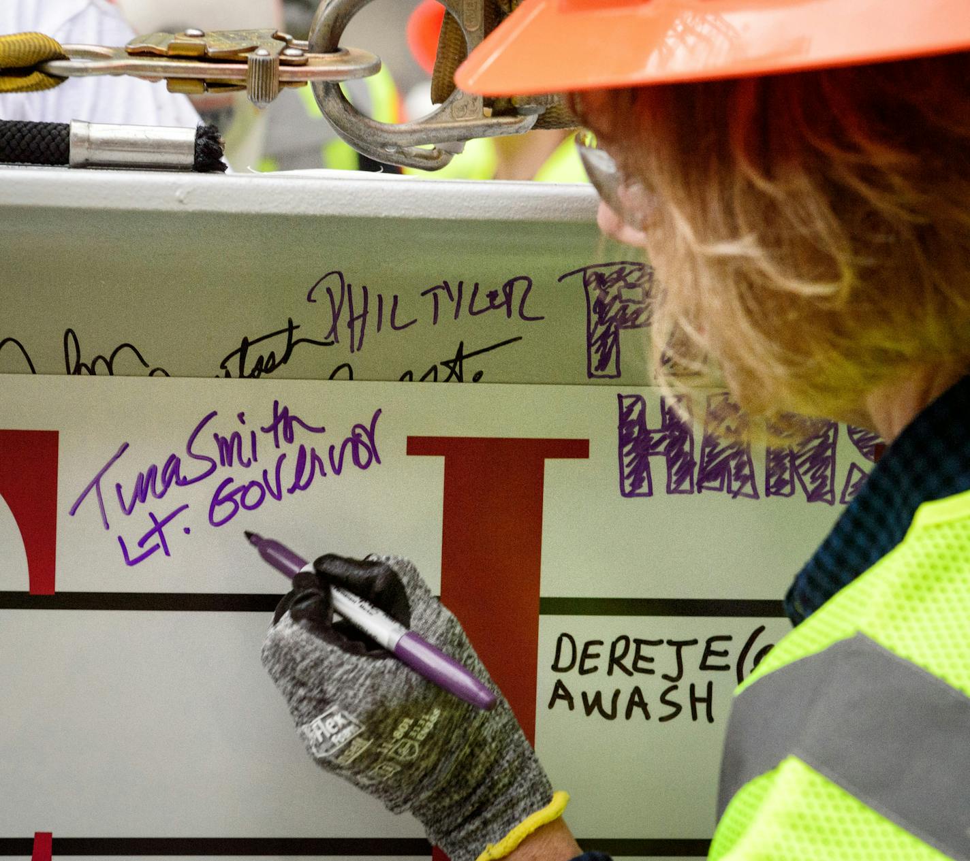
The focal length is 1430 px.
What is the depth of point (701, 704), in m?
0.799
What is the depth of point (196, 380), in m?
0.747
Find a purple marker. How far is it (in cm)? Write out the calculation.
Position in the image: (387, 632)
Edges: (245, 533), (494, 706)
Size in the image = √((494 − 245)² + (706 − 533)²) = 303 px
Actual size ≈ 14.2 cm
Depth = focal length × actual size ÷ size in the image = 1430 × 14.2 ÷ 303 = 67.0 cm
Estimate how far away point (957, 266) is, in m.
0.514
